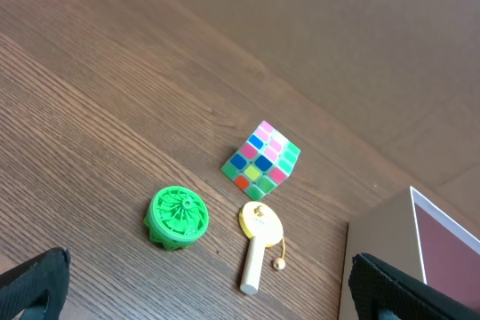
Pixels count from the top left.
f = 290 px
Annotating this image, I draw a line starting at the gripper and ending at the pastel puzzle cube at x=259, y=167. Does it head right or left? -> Right
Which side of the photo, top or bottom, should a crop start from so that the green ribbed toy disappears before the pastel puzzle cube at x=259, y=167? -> Bottom
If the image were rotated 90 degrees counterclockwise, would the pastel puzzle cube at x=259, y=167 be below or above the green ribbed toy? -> Above
